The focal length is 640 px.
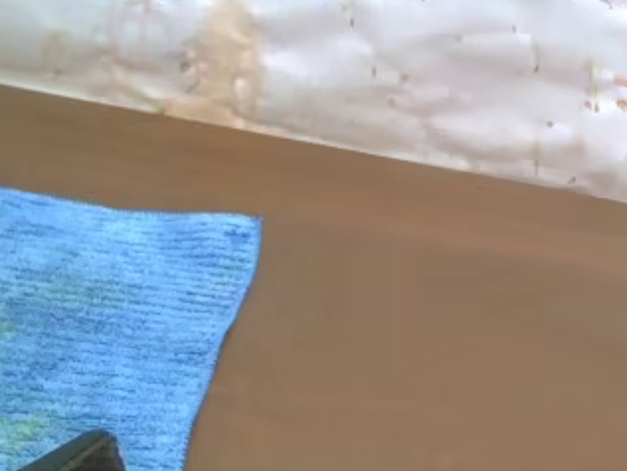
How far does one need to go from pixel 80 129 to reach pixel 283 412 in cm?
34.9

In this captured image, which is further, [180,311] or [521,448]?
[180,311]

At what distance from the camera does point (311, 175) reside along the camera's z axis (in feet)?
1.84

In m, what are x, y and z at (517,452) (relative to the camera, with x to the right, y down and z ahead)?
(0.106, 0.112, 0.321)

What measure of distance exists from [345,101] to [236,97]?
0.10m

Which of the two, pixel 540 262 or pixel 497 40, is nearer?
pixel 540 262

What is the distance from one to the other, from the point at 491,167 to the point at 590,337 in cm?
24.3

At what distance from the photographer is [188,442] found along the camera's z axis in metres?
0.31

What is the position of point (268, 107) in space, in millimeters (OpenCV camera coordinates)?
(-40, -119, 612)

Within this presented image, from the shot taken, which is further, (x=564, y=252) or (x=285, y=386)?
(x=564, y=252)

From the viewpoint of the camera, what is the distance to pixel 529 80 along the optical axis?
1.879 feet

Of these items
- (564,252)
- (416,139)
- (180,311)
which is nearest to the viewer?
(180,311)

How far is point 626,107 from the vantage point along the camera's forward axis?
0.57 meters

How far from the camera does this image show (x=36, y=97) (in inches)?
24.08

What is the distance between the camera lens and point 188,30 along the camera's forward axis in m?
0.59

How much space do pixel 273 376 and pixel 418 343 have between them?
9.2 centimetres

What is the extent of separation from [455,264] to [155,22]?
1.122 feet

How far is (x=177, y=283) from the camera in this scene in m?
0.40

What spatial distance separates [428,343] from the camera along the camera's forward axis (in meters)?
0.39

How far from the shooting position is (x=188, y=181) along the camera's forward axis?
20.44 inches

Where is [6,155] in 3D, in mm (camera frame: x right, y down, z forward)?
(-225, -60, 513)

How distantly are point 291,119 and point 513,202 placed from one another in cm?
22.2

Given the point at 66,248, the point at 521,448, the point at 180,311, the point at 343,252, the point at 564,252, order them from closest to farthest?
the point at 521,448 → the point at 180,311 → the point at 66,248 → the point at 343,252 → the point at 564,252
